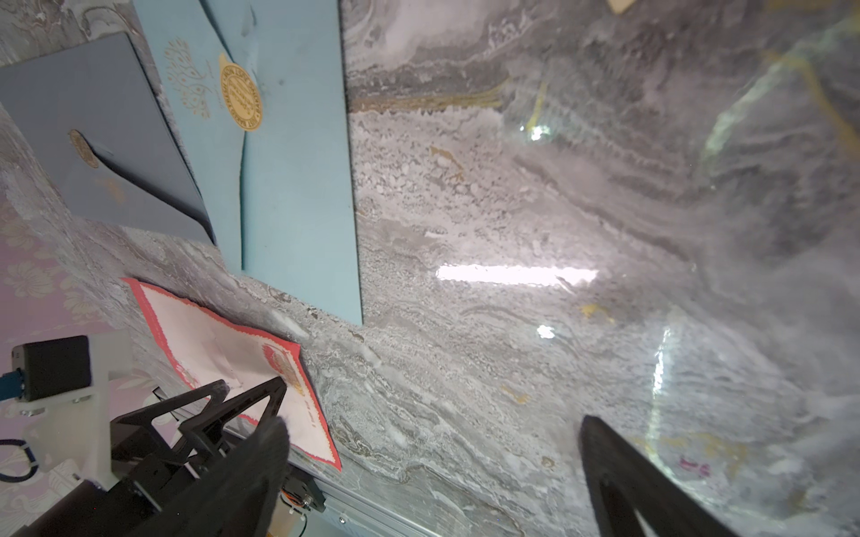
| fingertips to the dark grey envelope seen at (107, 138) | 21.6 centimeters left, 6.8 centimeters up, 14.8 centimeters forward |
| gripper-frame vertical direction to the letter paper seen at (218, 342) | down |
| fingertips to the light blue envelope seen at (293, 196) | 7.1 centimeters left, 4.8 centimeters up, 8.7 centimeters forward |
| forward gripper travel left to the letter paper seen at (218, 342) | 16.7 centimeters |
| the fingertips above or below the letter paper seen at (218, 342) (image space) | below |
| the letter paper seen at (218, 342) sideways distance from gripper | 21.0 centimeters left |
